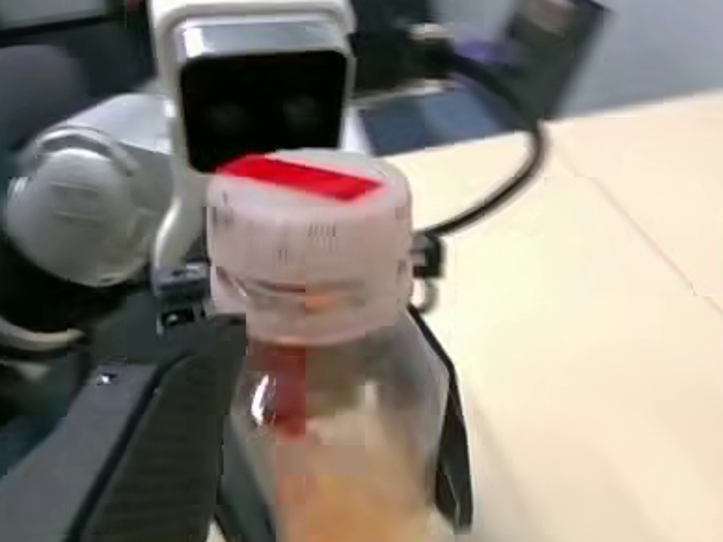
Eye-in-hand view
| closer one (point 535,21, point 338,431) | point 338,431 |
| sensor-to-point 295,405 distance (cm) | 13.7 |
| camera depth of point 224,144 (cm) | 18.8 |
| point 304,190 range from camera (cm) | 13.0 |
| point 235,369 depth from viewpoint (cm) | 9.8 |
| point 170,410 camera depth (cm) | 7.6 |
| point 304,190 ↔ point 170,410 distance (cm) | 6.2 |
